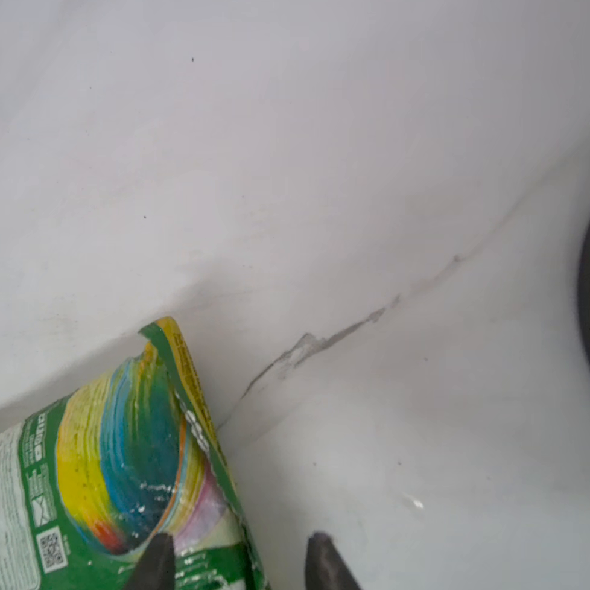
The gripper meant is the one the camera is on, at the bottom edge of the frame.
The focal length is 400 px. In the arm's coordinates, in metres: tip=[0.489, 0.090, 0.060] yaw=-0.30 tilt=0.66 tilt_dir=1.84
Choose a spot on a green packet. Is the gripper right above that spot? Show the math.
Green packet: pixel (55, 497)
Going straight down, the gripper lands at: (284, 495)
Error right in the image: about -0.071 m
Error up in the image: about 0.000 m
Image right, in the arm's axes = (cos(yaw), sin(yaw)) = (cos(-0.30), sin(-0.30)) = (0.955, -0.296)
Image up, in the arm's axes = (-sin(yaw), cos(yaw)) = (0.296, 0.955)
Move = error right * image right + error up * image up = -0.071 * (0.955, -0.296) + 0.000 * (0.296, 0.955) = (-0.068, 0.021) m
New position = tip + move = (0.489, 0.090) + (-0.068, 0.021) = (0.421, 0.111) m
Distance to move = sqrt((-0.068)^2 + 0.021^2) = 0.071 m
Lined up (within 0.02 m)? 0.071 >= 0.02, so no
